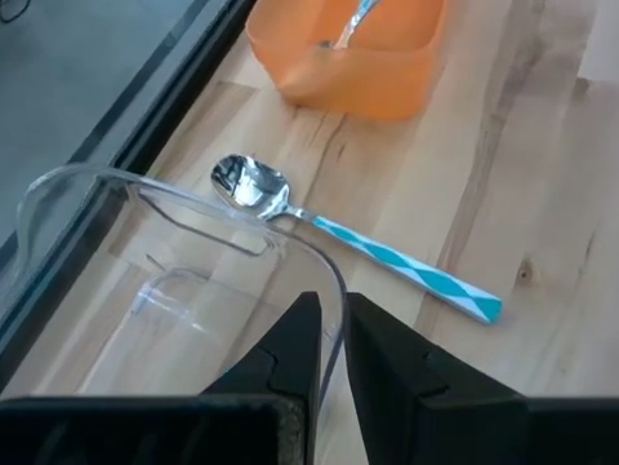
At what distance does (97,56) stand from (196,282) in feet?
6.20

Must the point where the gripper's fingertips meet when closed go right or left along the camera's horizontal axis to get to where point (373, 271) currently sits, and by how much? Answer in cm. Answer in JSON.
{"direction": "right", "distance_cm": 3.3}

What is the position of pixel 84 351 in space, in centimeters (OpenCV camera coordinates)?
(-15.0, 7.9, 27.0)

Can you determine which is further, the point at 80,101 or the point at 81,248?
the point at 80,101

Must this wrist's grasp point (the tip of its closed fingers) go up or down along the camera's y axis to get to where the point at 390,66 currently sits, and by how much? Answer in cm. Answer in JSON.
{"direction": "up", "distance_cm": 12.1}

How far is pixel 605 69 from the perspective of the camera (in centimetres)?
29.5

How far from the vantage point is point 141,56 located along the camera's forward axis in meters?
1.72

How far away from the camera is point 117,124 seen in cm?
156.5

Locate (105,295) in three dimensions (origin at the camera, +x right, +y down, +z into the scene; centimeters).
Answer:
(-14.3, 4.4, 28.6)

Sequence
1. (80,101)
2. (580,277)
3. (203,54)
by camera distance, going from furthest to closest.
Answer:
(80,101) > (203,54) > (580,277)

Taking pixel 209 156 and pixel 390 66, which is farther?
pixel 209 156

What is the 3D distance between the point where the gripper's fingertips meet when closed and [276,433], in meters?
0.07

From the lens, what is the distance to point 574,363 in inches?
8.68

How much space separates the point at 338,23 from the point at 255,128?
0.399 ft

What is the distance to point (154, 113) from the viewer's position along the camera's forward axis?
0.33m

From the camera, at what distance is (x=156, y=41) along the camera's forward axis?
1.74 m

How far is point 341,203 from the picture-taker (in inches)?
11.23

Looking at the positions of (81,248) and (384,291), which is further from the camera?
(81,248)

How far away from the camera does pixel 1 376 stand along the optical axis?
267mm

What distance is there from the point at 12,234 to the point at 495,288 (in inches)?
65.14

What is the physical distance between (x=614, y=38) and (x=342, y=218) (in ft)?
0.78

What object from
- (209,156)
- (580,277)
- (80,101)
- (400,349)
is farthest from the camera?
(80,101)

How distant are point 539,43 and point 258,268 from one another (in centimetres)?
26.4

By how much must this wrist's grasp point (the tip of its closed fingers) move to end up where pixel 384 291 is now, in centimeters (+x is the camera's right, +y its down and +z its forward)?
(3.9, 1.5, 14.5)

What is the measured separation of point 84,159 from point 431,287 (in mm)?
1597

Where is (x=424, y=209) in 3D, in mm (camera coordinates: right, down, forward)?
(74, -14, 273)

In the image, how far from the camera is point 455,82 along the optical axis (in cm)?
31.3
